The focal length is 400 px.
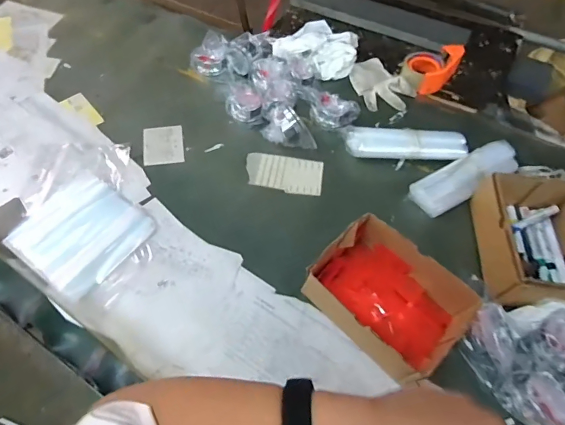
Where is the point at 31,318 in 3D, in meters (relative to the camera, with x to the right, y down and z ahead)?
(-0.410, 0.172, 0.612)

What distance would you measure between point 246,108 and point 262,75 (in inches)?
4.31

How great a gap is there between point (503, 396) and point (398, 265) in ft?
0.710

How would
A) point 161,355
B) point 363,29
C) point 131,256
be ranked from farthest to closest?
point 363,29
point 131,256
point 161,355

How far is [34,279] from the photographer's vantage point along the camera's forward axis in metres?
0.618

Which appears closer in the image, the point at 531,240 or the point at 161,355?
the point at 161,355

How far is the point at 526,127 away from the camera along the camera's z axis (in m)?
1.060

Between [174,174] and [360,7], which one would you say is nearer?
[174,174]

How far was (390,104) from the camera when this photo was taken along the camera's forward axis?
90.2 centimetres

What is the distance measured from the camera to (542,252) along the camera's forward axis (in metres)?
0.732

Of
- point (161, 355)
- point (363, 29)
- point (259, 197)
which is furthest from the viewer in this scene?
point (363, 29)

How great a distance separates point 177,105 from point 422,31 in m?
0.656

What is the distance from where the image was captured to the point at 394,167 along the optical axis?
82.3cm

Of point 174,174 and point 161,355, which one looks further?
point 174,174

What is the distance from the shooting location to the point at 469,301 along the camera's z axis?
620 millimetres

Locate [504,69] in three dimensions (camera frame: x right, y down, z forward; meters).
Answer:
(0.546, -0.358, 1.049)

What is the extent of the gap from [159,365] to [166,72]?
2.217 ft

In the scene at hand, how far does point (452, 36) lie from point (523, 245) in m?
0.572

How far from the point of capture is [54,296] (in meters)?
0.618

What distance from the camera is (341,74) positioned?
92.4 cm

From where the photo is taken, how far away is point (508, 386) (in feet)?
2.010

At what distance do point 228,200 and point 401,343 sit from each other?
37.4cm

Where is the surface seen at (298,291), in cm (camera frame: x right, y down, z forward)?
(2.2, 12.9, 67.4)
